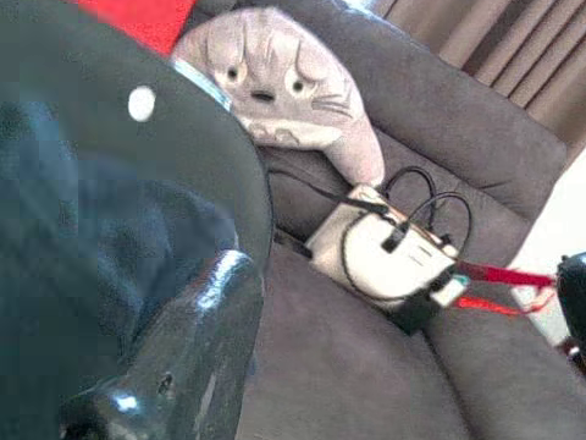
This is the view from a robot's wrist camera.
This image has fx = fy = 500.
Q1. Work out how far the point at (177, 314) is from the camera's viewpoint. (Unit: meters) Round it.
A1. 0.07

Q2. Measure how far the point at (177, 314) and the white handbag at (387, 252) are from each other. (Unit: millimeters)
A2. 868

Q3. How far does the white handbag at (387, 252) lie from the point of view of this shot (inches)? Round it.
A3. 36

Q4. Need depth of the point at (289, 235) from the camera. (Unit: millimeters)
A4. 1013

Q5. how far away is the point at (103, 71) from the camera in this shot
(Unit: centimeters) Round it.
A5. 40

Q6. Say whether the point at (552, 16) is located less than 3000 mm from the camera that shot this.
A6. Yep.

